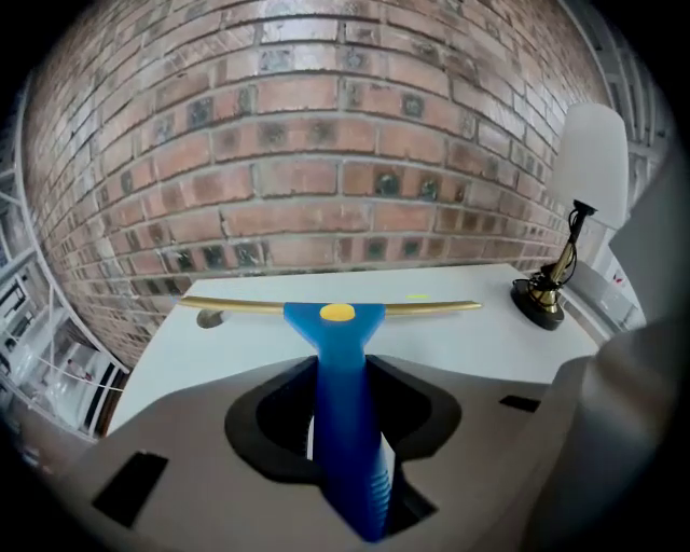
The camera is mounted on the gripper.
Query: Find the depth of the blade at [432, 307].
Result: 0.168 metres
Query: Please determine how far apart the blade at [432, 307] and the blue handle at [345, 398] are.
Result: 0.136 metres
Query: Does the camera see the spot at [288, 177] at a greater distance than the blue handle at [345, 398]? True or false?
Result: true
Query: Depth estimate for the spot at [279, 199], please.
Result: 0.227 metres
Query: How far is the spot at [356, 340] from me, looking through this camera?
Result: 0.109 metres
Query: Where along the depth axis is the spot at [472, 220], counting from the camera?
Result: 0.288 metres
